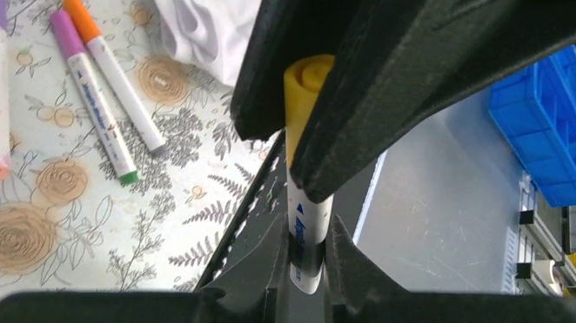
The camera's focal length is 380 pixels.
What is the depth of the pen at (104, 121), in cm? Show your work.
Physical size ≈ 12.4 cm
Edge pixels: (56, 11), (131, 183)
Apparent size = √((131 - 56)² + (183 - 11)²) = 188 px
Distance from the camera = focal length · physical size / apparent size = 380 · 12.4 / 188 = 25.1 cm
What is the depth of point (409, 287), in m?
0.445
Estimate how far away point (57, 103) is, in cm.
24.4
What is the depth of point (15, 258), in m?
0.214
